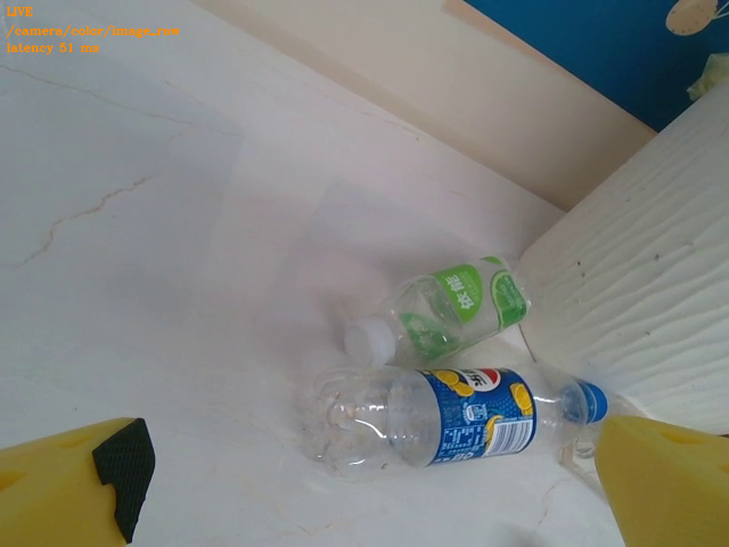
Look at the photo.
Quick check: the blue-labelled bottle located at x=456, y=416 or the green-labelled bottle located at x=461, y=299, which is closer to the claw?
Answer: The blue-labelled bottle.
